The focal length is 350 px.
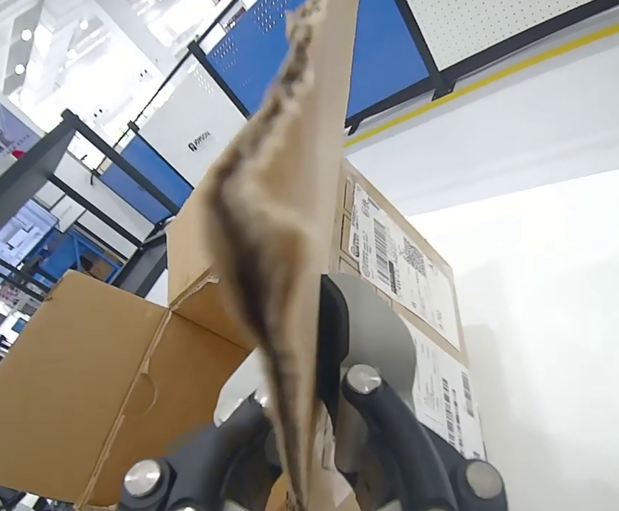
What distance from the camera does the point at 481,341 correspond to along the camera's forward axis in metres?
0.33

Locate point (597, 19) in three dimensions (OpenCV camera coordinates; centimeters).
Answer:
(140.8, -116.2, 164.6)

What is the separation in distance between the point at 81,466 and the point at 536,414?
1.265ft

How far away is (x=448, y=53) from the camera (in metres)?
2.05

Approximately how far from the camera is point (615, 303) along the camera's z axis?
0.27 metres

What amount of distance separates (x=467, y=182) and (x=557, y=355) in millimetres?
1391

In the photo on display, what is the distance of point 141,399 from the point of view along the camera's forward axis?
33.9 cm

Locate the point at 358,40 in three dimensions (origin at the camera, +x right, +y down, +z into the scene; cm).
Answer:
(28.6, -131.6, 222.8)

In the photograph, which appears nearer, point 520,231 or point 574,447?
point 574,447

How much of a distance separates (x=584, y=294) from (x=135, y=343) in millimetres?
430

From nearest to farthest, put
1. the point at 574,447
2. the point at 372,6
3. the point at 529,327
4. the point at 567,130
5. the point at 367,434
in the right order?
the point at 367,434 → the point at 574,447 → the point at 529,327 → the point at 567,130 → the point at 372,6

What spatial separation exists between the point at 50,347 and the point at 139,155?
14.137 ft

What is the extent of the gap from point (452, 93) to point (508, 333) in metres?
2.18

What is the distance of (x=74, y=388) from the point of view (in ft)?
1.03

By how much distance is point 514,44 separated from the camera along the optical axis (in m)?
1.86

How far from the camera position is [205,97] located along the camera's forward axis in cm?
305.6

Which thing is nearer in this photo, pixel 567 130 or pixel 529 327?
pixel 529 327

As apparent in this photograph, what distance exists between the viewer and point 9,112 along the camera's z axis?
146.81 inches

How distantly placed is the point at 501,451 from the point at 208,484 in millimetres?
278

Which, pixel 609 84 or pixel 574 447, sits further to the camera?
pixel 609 84

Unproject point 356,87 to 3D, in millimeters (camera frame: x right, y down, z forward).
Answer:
(301, -1138, 2485)

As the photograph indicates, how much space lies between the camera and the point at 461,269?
39.8 cm

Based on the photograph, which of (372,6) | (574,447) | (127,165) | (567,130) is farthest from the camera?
(372,6)
